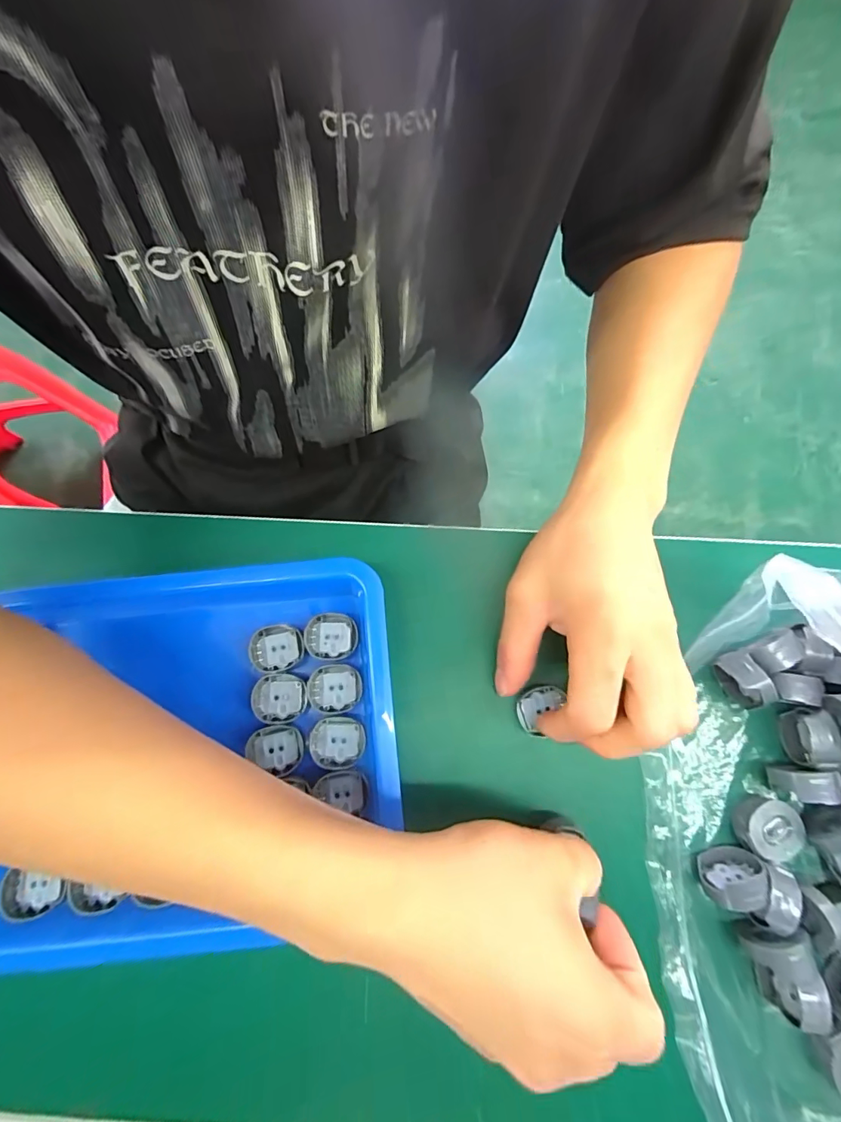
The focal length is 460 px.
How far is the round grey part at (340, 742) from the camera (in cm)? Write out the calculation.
Endpoints: (308, 742), (366, 742)
Actual span ≈ 3.0 cm
Span in pixels = 366 - 308 = 58 px
Depth = focal length * actual span / span in pixels = 460 * 3.0 / 58 = 23.8 cm
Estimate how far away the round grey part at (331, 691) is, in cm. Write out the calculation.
Endpoints: (306, 688), (362, 688)
Actual span ≈ 3.0 cm
Span in pixels = 362 - 306 = 56 px
Depth = focal length * actual span / span in pixels = 460 * 3.0 / 56 = 24.6 cm
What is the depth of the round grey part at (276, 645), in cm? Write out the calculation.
Endpoints: (248, 648), (303, 648)
Actual span ≈ 3.0 cm
Span in pixels = 303 - 248 = 55 px
Depth = focal length * actual span / span in pixels = 460 * 3.0 / 55 = 25.1 cm
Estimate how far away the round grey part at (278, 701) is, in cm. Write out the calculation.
Endpoints: (250, 698), (306, 698)
Actual span ≈ 3.0 cm
Span in pixels = 306 - 250 = 56 px
Depth = focal length * actual span / span in pixels = 460 * 3.0 / 56 = 24.6 cm
